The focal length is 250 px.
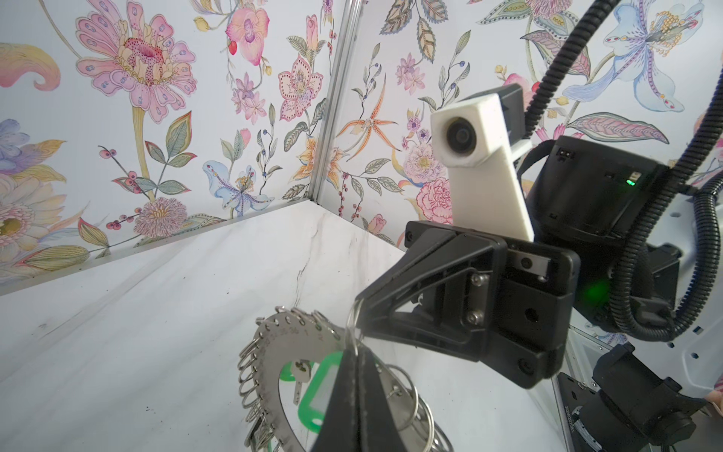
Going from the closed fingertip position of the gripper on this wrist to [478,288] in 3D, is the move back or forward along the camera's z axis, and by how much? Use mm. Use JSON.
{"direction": "forward", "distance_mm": 47}

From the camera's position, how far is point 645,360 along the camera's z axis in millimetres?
319

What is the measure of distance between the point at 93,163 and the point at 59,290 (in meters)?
0.172

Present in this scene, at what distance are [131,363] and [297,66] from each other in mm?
627

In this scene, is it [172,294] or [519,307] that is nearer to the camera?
[519,307]

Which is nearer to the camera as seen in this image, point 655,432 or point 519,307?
point 519,307

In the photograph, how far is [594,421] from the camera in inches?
14.14

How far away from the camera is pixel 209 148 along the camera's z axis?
522 millimetres

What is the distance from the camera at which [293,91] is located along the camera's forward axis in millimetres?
656

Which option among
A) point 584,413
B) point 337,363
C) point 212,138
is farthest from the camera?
point 212,138

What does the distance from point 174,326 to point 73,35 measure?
36.9 centimetres

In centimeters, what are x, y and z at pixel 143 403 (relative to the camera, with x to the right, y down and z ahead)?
(-22.7, 18.2, 26.9)

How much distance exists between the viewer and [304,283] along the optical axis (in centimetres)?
49.3

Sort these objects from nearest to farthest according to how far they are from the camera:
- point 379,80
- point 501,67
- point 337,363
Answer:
point 337,363, point 501,67, point 379,80

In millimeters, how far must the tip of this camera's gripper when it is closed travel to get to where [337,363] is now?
21

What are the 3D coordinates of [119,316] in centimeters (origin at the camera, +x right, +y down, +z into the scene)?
(-31.8, 12.1, 33.8)

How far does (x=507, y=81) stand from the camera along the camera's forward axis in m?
0.587

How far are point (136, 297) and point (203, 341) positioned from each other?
0.127 meters

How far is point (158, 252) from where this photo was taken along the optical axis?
456 mm

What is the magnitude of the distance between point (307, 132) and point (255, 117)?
197 millimetres

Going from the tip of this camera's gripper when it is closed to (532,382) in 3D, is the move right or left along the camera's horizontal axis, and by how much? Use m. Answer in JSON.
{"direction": "right", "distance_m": 0.089}

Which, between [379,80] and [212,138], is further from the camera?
[379,80]

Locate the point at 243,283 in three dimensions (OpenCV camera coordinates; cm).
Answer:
(-20.3, 10.6, 45.2)

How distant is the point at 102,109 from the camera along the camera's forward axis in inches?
14.29

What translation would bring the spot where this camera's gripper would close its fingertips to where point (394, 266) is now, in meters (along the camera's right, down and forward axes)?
(0.021, -0.027, 0.045)

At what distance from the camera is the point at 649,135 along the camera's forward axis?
499mm

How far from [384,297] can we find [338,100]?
76.9cm
